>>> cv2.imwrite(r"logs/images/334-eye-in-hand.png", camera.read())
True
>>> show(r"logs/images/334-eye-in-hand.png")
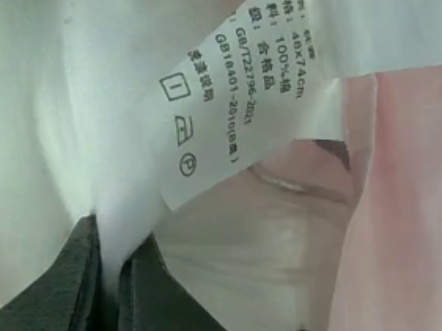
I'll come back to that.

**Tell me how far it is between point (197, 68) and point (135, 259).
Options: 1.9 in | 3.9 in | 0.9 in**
1.9 in

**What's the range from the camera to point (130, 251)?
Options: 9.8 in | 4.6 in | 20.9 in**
4.6 in

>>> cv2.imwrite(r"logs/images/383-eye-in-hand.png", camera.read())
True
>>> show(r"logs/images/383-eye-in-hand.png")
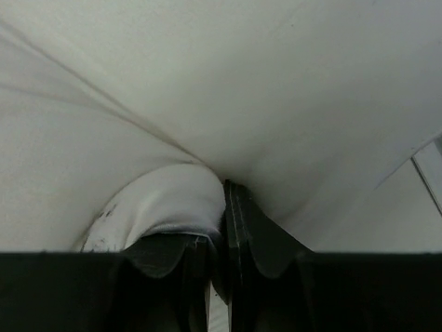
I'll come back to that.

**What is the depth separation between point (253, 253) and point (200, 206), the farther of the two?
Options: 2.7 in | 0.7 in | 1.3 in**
1.3 in

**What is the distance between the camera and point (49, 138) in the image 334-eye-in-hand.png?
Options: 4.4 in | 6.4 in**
6.4 in

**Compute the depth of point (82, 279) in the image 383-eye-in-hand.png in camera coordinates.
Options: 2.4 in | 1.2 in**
1.2 in

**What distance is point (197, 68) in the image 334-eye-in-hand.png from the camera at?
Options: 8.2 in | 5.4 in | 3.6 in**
5.4 in

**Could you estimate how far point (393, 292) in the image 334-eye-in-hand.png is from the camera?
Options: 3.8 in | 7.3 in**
7.3 in

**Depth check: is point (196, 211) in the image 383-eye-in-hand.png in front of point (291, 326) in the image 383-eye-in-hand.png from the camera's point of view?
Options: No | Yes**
No

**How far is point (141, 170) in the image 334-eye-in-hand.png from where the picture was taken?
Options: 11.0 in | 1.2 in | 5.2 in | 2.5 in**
5.2 in

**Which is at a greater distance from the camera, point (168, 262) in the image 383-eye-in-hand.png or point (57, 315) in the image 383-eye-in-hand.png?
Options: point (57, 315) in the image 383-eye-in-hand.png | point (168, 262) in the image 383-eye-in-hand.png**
point (168, 262) in the image 383-eye-in-hand.png

